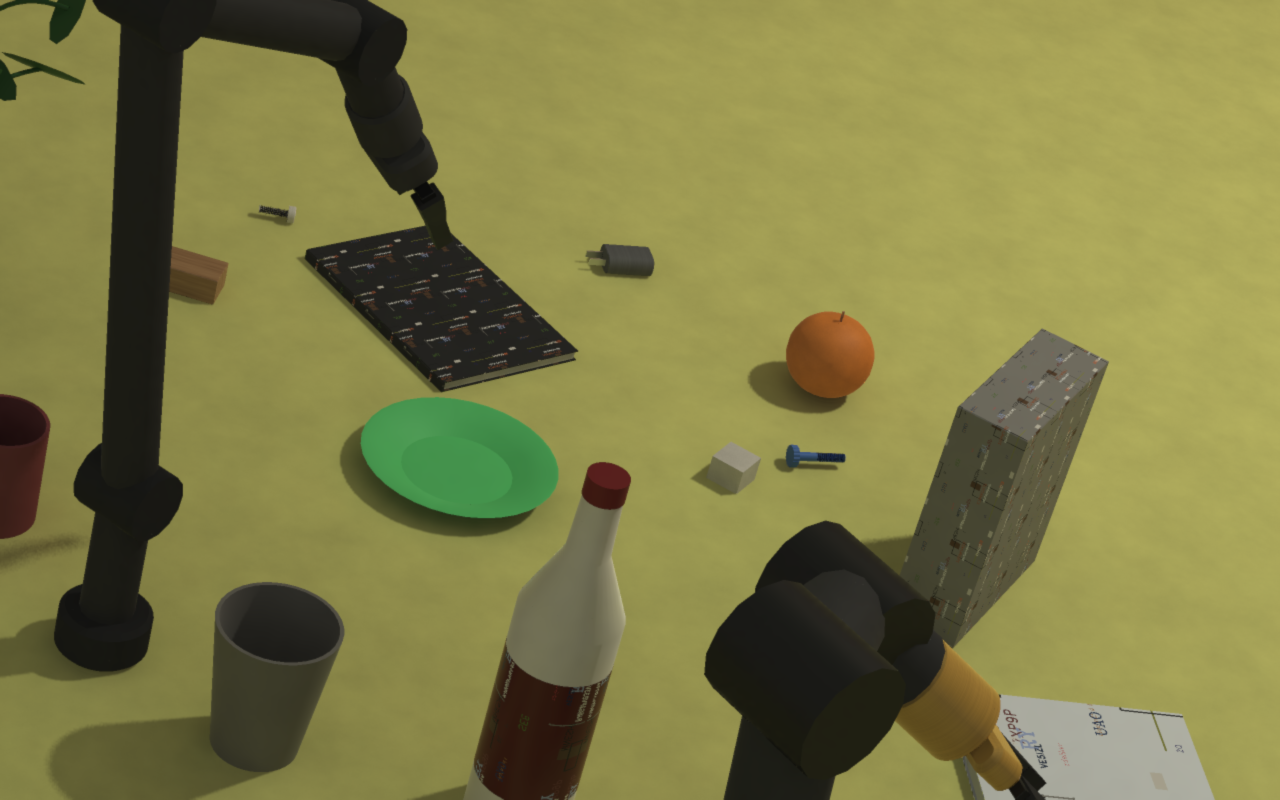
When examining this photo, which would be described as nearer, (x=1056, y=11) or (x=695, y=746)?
(x=695, y=746)

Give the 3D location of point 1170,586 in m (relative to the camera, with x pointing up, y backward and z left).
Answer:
(-0.157, -2.775, -0.447)

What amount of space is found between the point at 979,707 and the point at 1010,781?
0.180 feet

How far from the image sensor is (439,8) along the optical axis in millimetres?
3329

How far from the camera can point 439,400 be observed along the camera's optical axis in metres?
2.720

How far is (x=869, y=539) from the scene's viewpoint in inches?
107.45

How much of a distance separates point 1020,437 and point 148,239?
73.0 centimetres

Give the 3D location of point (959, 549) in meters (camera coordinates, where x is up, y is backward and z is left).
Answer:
(-0.117, -2.589, -0.251)

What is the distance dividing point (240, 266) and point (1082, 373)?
74.0 centimetres

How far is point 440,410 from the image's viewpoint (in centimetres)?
271.4

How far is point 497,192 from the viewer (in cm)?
305.5

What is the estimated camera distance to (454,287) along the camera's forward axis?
113.48 inches

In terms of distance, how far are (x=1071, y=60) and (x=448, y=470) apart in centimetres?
117.8

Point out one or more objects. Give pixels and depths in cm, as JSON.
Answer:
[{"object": "charger", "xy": [623, 259], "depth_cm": 297.3}, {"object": "box", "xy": [1000, 480], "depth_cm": 254.5}]

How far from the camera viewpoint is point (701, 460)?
2.768m

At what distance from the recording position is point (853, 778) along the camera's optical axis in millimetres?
2465

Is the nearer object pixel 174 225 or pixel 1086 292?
pixel 174 225
